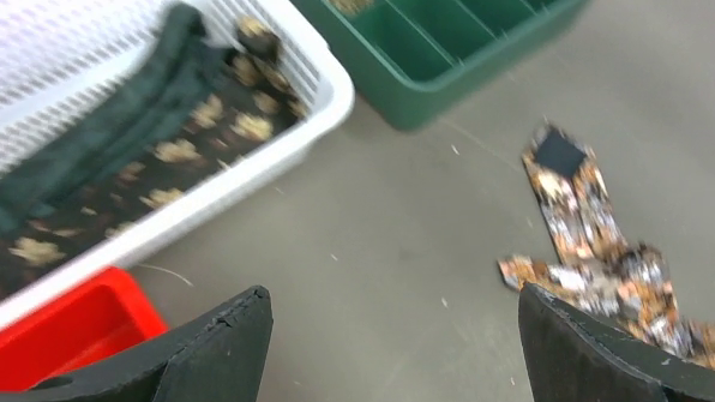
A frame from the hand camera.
[request] Which way should I jog the tool to line it up with the fabric seen at (254, 103), left or right?
[reply] left
[request] Quick check: fingertips to the fabric seen at (254, 103), along the approach axis, how far (millimetres)? Digits only.
[reply] 289
